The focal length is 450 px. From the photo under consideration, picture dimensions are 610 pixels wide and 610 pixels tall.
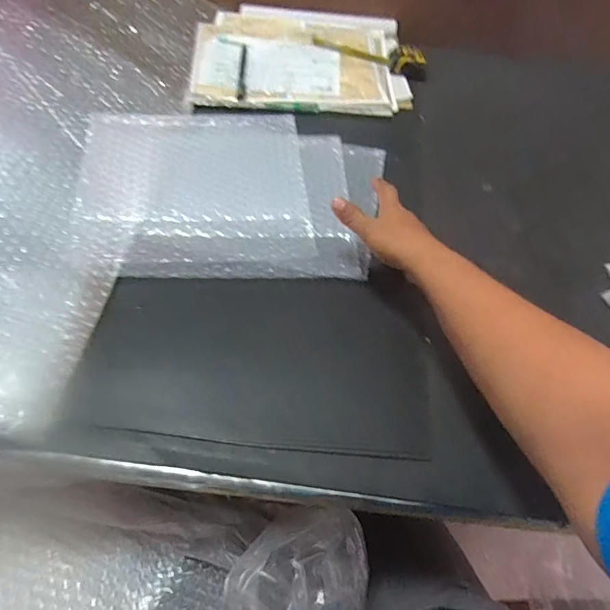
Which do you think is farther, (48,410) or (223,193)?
(223,193)

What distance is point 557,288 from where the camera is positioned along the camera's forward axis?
20.35 inches

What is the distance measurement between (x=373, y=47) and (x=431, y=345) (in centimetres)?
59.8

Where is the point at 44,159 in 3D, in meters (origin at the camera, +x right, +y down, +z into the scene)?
(-0.288, -0.161, 0.494)

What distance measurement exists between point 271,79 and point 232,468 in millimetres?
586

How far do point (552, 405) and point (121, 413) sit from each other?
1.094ft

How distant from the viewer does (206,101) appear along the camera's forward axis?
2.126 feet

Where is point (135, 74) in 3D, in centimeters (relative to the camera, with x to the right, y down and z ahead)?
(-23.9, -32.4, 62.7)

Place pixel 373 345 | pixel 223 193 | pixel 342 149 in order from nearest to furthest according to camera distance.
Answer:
pixel 373 345 → pixel 223 193 → pixel 342 149

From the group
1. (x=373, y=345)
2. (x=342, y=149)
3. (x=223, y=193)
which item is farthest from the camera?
(x=342, y=149)

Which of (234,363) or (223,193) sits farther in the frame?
(223,193)

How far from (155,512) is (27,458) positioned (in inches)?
7.46

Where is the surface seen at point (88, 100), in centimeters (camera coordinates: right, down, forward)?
(-27.5, -25.9, 56.7)

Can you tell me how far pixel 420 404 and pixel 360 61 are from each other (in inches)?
23.47

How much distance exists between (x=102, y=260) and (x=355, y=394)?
0.290 meters

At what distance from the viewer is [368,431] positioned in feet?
1.290

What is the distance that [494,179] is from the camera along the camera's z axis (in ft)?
2.002

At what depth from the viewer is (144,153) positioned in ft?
1.746

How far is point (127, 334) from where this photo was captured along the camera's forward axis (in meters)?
0.426

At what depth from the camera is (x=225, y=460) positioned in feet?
1.207

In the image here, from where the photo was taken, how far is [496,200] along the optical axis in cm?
58.9

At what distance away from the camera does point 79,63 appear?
587 mm

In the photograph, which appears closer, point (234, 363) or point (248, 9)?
point (234, 363)
